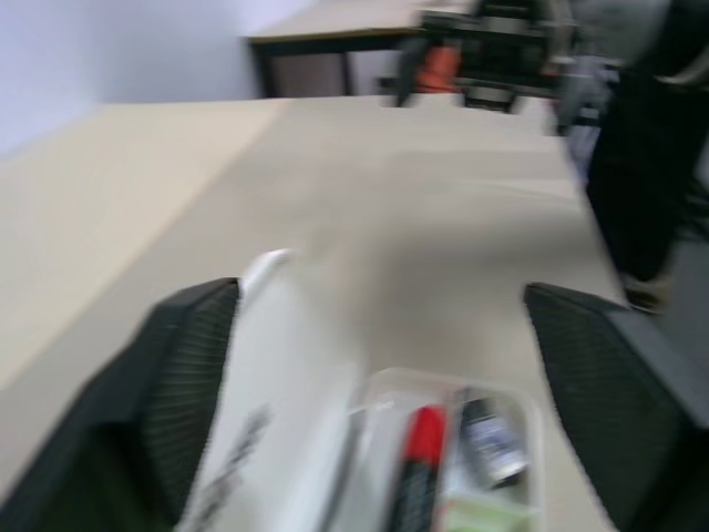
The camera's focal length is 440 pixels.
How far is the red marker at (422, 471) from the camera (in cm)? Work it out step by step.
Physical size ≈ 1.6 cm
Opposite edges: (402, 467), (437, 474)
Apparent size = sqrt((437 - 402)^2 + (474 - 467)^2) = 36 px
Depth = focal length * physical size / apparent size = 440 * 1.6 / 36 = 19.6 cm
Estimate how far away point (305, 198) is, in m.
0.45
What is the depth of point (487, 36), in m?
0.25
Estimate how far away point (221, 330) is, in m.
0.09
